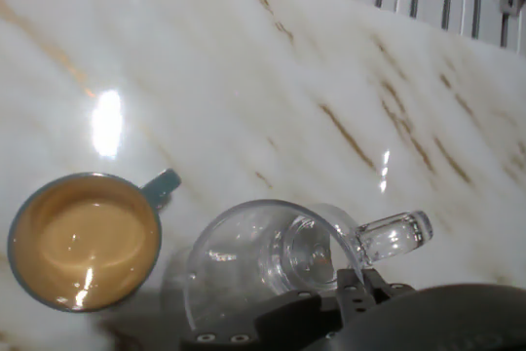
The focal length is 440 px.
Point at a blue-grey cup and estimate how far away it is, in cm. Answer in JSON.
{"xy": [85, 237], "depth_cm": 35.2}
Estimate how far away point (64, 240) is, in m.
0.345
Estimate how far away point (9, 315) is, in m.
0.335
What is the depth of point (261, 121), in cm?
41.5
